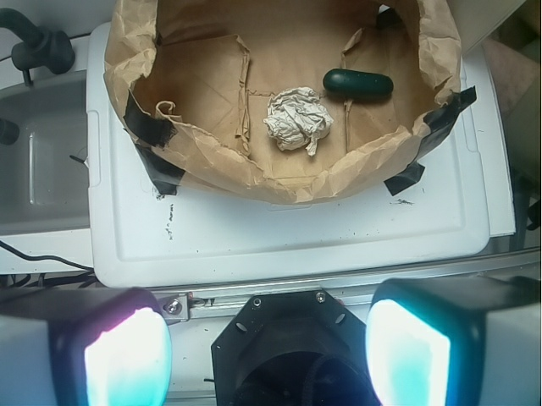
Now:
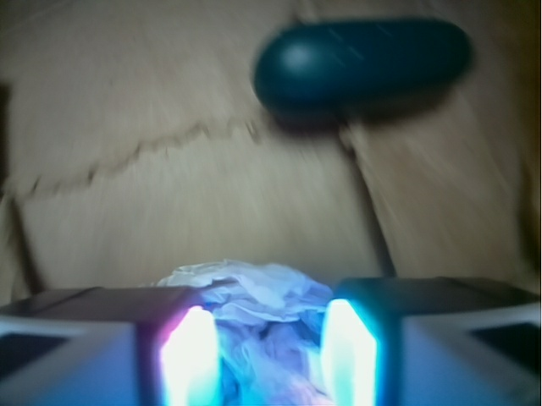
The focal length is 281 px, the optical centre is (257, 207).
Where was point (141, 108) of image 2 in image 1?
[289, 79]
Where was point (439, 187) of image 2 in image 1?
[372, 128]
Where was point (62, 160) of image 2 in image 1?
[263, 87]
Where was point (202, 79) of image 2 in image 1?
[309, 76]
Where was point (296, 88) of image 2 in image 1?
[333, 85]
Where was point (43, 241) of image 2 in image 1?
[251, 107]
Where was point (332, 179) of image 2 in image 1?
[338, 116]
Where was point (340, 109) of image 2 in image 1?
[343, 93]
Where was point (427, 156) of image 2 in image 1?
[371, 118]
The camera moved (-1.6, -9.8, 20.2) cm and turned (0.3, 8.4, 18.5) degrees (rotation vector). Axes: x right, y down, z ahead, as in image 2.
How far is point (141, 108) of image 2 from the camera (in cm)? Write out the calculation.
In image 1: (289, 79)
Lens distortion: small
Without the rotation = (289, 79) rotated by (-0.3, -8.4, -18.5) degrees = (206, 83)
Parallax in x = 206 - 141 = 65 px
Pixels from centre = 206 - 257 = -51 px
Depth = (focal length * move right - pixels from centre * move ahead) / parallax = (281 * (-1.6) - (-51) * 20.2) / 65 = (-449.6 - (-1030.2)) / 65 = 580.6 / 65 = 8.9 cm
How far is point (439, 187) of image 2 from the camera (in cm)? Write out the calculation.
In image 1: (372, 128)
Lens distortion: too large to triangulate
Depth by eye ≈ 9.0 cm
